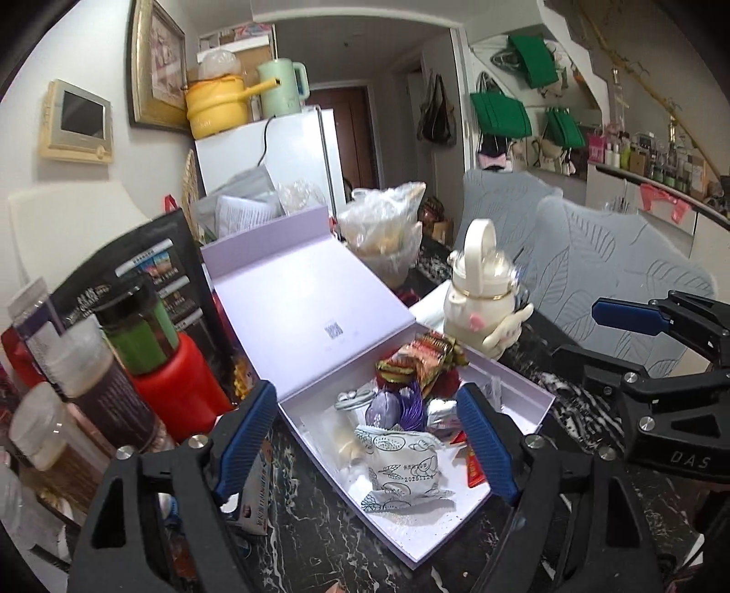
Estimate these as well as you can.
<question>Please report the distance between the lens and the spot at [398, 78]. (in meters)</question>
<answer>It's 2.344 m away.</answer>
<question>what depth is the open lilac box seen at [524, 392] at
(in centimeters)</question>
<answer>Around 27.5 cm.</answer>
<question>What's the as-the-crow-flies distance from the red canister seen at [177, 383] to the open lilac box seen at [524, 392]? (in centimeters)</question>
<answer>Straight line: 36.8 cm.</answer>
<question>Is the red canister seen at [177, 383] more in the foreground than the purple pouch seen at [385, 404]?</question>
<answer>Yes.</answer>
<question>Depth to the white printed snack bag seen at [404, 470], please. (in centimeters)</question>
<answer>It's 21.0 cm away.</answer>
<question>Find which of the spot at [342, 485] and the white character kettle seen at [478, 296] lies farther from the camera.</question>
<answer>The white character kettle seen at [478, 296] is the more distant one.</answer>
